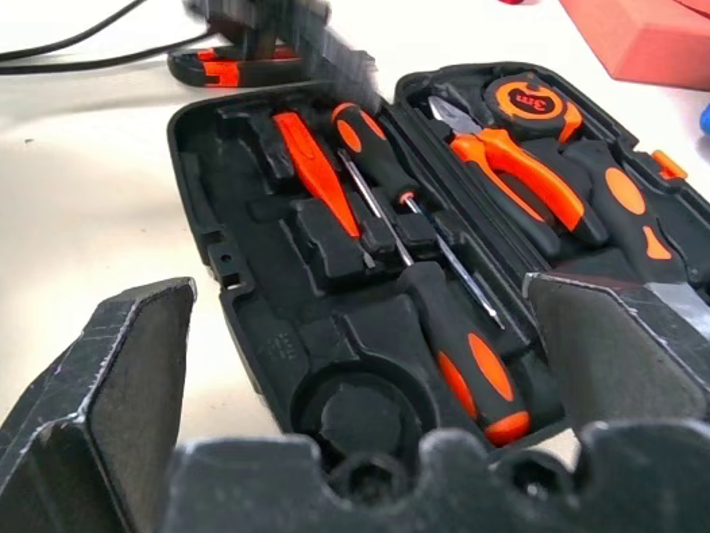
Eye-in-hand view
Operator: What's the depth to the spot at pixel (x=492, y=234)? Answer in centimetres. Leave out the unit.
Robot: 28.2
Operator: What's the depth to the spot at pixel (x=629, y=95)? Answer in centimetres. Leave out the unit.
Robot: 47.1
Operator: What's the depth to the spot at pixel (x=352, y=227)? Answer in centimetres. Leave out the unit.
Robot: 27.5
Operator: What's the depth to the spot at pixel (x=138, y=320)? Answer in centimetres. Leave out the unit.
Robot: 7.1
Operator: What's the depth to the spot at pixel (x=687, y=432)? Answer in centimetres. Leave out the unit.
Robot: 5.2
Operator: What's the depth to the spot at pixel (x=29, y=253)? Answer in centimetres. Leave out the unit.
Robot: 24.9
